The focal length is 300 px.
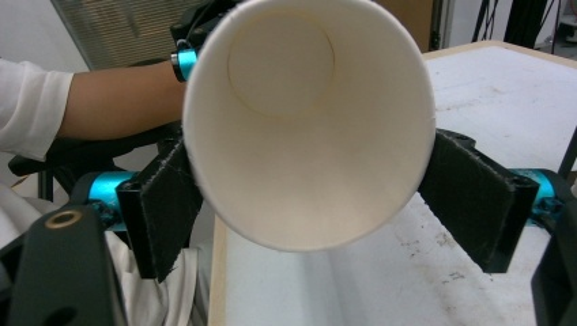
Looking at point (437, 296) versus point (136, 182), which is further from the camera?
point (437, 296)

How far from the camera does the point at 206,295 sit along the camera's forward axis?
1.045 feet

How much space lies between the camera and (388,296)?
19.8 centimetres

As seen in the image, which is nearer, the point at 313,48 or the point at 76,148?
the point at 313,48

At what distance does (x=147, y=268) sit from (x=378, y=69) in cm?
9.5

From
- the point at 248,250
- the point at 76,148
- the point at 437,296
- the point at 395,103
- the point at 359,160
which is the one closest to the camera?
the point at 395,103

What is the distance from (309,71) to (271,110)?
29mm

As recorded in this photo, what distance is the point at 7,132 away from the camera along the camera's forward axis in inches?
12.69

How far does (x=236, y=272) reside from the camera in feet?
0.774

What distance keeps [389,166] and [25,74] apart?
40.8cm

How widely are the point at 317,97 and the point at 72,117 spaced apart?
0.336 meters

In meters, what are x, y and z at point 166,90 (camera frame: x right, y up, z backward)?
(-0.153, 0.091, -0.371)

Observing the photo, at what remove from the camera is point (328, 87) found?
6.04 inches

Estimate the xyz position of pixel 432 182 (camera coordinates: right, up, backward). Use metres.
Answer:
(0.048, -0.007, -0.099)

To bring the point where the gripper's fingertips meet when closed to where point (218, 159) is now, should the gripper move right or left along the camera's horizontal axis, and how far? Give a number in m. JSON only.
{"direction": "left", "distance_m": 0.033}

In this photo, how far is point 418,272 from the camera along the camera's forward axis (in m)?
0.208

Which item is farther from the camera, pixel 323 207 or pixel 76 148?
pixel 76 148

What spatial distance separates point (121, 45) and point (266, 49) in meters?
1.992

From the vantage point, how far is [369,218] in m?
0.104

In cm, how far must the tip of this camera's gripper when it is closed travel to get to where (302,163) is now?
2.7

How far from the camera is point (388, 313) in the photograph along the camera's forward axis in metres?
0.189

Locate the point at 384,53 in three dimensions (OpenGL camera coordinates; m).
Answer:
(0.032, 0.036, -0.097)

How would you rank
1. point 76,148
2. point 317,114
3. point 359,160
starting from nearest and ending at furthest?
point 359,160 < point 317,114 < point 76,148

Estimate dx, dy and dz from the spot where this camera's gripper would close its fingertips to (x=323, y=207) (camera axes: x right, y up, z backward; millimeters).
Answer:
(5, -11, -4)

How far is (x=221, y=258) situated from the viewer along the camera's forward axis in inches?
9.84

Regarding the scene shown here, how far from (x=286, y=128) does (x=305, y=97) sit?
20 mm

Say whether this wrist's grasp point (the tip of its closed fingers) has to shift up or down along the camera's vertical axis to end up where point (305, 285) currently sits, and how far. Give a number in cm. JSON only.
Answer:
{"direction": "down", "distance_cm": 8.4}
